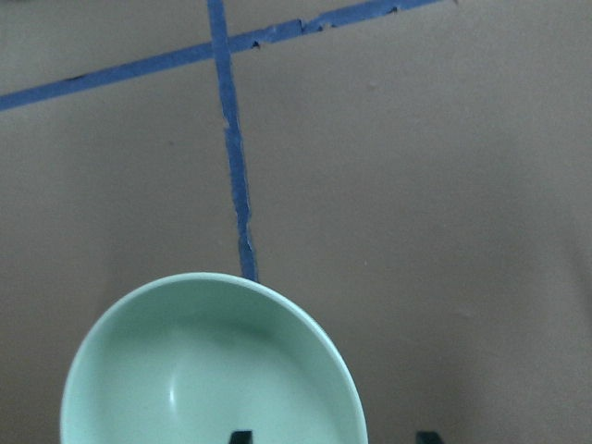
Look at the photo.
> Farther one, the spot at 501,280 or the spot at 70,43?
The spot at 70,43
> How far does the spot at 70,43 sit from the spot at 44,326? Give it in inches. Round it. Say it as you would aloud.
Seven inches
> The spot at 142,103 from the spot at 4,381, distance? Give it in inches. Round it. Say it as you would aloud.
Eight inches
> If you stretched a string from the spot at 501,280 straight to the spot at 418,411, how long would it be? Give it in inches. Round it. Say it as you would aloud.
Three inches
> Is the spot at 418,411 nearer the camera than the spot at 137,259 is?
Yes
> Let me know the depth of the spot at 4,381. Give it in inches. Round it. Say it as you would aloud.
Ten inches
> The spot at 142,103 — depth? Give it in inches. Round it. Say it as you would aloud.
Ten inches
